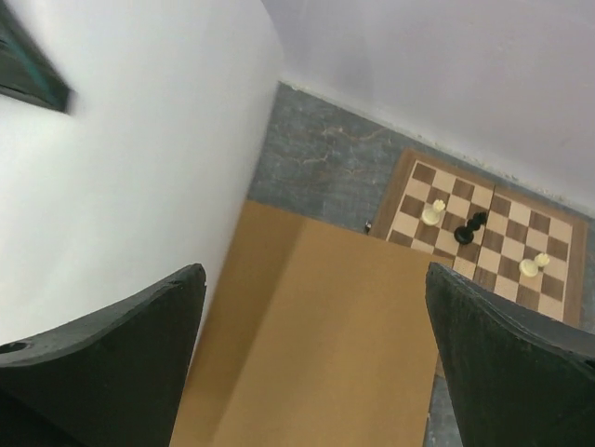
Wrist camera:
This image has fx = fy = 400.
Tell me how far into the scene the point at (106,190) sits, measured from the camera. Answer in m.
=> 0.256 m.
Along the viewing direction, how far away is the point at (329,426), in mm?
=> 417 mm.
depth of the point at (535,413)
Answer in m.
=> 0.072 m.
